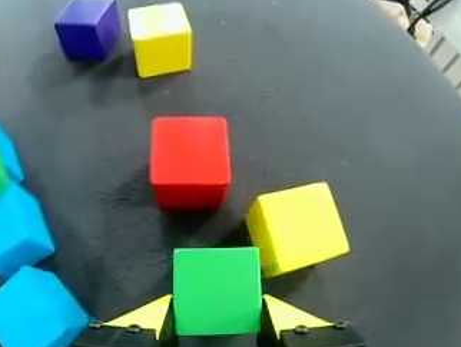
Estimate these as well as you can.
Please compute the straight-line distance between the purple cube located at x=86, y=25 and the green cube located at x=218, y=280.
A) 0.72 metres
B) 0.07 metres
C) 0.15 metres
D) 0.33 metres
C
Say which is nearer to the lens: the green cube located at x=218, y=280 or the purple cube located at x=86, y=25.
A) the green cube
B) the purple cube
A
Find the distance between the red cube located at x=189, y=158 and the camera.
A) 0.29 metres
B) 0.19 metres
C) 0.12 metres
C
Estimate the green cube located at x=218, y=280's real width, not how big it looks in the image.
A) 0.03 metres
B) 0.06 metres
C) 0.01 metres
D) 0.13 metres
A
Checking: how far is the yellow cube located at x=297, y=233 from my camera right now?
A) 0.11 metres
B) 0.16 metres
A
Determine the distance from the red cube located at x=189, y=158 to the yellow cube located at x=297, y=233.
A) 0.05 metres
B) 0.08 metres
A
